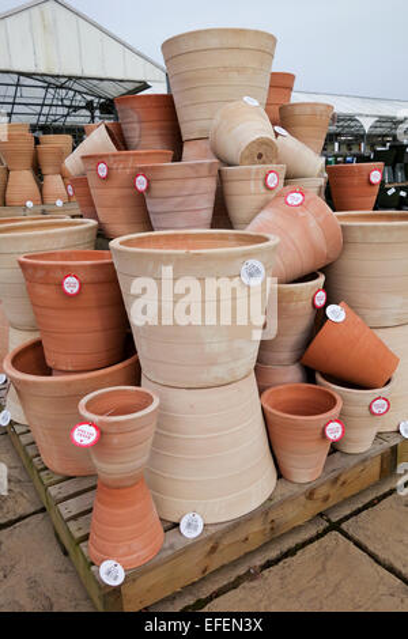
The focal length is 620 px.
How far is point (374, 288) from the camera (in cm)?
180.0
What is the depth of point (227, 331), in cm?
137.8
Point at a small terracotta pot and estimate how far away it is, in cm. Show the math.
Pixel: (299, 428)
Endpoints: (299, 384), (301, 483)
Span in the image = √((301 - 299)² + (483 - 384)²) = 99 px
Actual span ≈ 26.0 cm
Depth = focal length · actual span / span in the image = 620 · 26.0 / 99 = 162.8 cm
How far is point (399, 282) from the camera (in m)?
1.789
